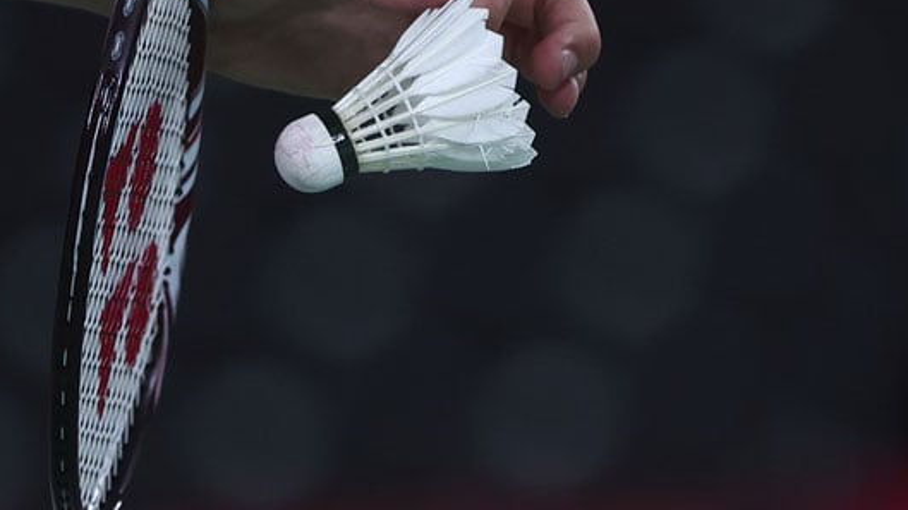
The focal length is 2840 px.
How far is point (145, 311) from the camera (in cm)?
103.3
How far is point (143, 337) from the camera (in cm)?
103.4
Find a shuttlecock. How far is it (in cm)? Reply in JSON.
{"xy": [419, 110], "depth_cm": 94.5}
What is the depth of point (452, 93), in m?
0.95
